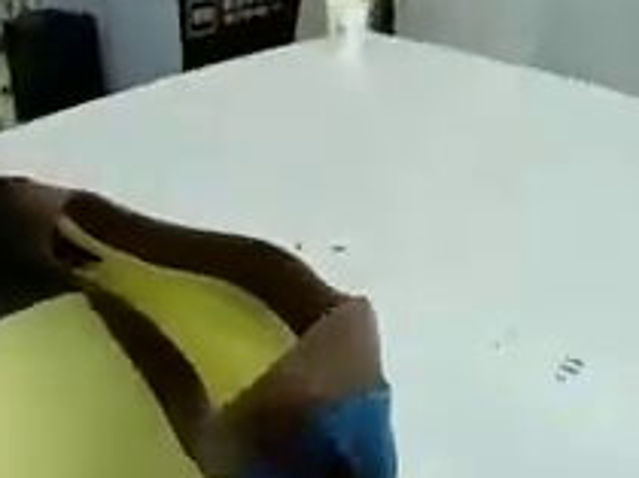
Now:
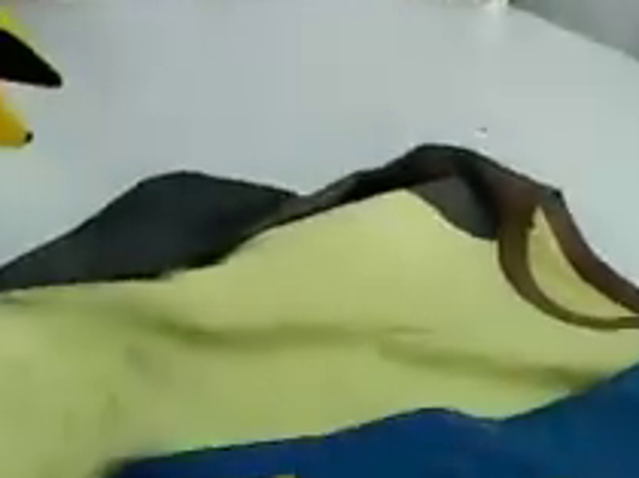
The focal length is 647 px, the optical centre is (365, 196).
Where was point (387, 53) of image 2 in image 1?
[218, 153]
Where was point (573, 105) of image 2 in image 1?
[427, 162]
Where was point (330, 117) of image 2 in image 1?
hidden
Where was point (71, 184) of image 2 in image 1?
out of view
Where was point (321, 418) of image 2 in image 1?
out of view
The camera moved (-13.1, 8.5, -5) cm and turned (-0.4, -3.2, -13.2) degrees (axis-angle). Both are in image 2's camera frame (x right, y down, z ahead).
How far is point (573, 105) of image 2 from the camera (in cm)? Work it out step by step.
In image 1: (427, 162)
Lens distortion: too large to triangulate
Estimated depth ≈ 71.0 cm
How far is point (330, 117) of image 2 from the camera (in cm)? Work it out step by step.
In image 1: hidden, so can't triangulate
Estimated depth ≈ 53.1 cm
